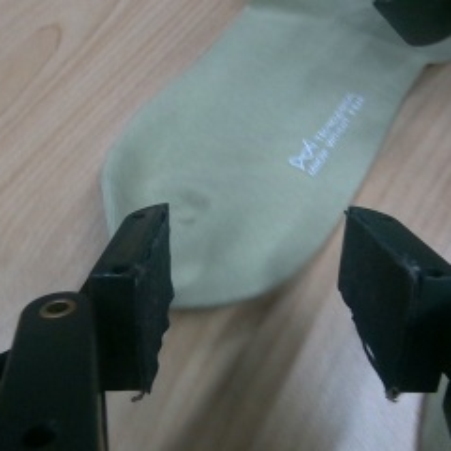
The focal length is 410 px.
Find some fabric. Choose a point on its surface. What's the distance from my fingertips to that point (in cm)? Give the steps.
Where the fingertips would meet: at (254, 252), depth ~ 11.4 cm
Fabric: at (248, 145), depth ~ 14.9 cm
Ahead = object depth - fingertip depth = 14.9 - 11.4 = 3.5 cm
Right of the fingertips ~ 0.1 cm
Down from the fingertips ~ -3.7 cm
Total distance = sqrt(ahead**2 + right**2 + down**2) = sqrt(3.5**2 + 0.1**2 + (-3.7)**2) = 5.1 cm
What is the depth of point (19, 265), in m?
0.125
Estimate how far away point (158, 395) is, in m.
0.111
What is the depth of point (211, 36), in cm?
17.2
